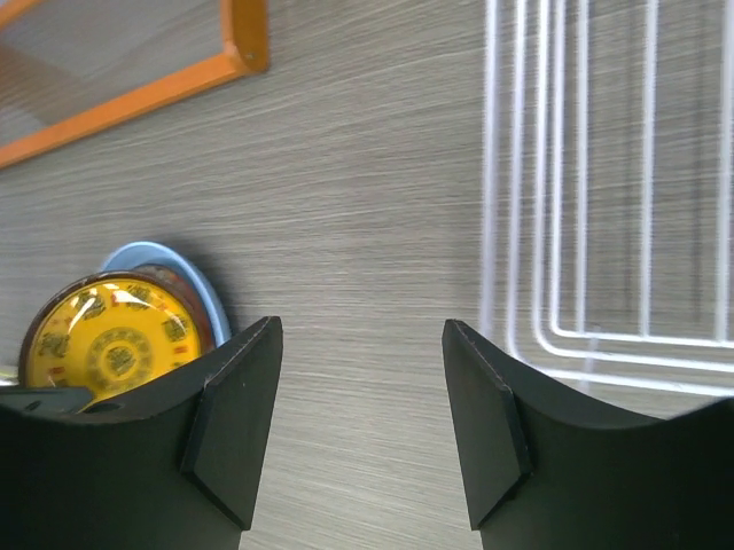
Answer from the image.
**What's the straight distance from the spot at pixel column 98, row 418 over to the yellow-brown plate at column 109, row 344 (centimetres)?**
35.4 cm.

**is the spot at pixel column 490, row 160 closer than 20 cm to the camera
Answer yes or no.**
No.

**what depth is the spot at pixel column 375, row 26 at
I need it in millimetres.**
314 mm.

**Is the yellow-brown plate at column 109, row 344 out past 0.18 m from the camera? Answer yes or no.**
Yes.

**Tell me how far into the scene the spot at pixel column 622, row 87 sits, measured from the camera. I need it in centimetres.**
24.2 cm.

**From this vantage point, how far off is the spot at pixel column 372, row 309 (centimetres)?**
31.6 cm.

